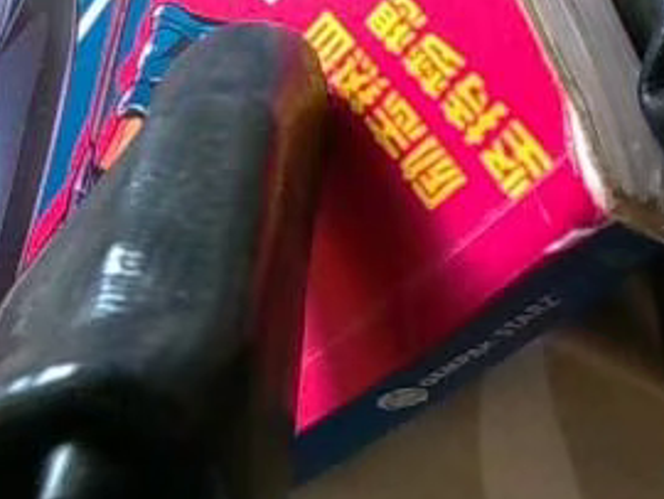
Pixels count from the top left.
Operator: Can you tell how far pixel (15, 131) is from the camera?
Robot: About 165 mm.
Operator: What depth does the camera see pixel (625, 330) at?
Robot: About 90 mm.
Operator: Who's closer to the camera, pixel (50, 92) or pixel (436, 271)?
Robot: Pixel (436, 271).
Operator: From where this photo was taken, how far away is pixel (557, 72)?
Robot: About 79 mm.
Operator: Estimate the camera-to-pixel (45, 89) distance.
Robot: About 159 mm.
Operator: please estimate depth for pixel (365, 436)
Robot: About 105 mm.
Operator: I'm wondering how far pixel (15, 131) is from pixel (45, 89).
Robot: About 11 mm.
